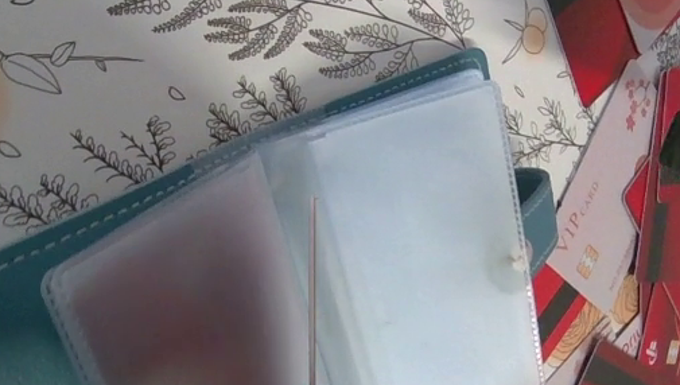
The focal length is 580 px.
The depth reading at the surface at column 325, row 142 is 13 cm.
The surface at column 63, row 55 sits 12 cm from the camera.
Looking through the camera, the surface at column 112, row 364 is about 10 cm away.
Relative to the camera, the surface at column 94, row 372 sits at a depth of 10 cm.
